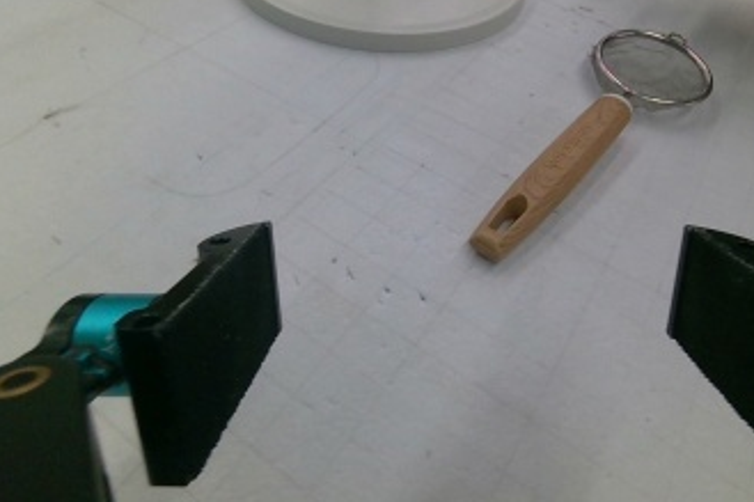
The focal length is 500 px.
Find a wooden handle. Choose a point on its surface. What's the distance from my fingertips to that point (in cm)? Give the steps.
Where the fingertips would meet: pixel (468, 260), depth ≈ 11.4 cm
Wooden handle: pixel (574, 152), depth ≈ 23.7 cm
Ahead = object depth - fingertip depth = 23.7 - 11.4 = 12.3 cm
Right of the fingertips ≈ 6.1 cm
Down from the fingertips ≈ -4.3 cm
Total distance = √(ahead² + right² + down²) = √(12.3² + 6.1² + (-4.3)²) = 14.4 cm
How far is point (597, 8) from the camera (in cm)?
37.0
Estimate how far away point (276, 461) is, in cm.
15.5
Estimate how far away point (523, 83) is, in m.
0.298
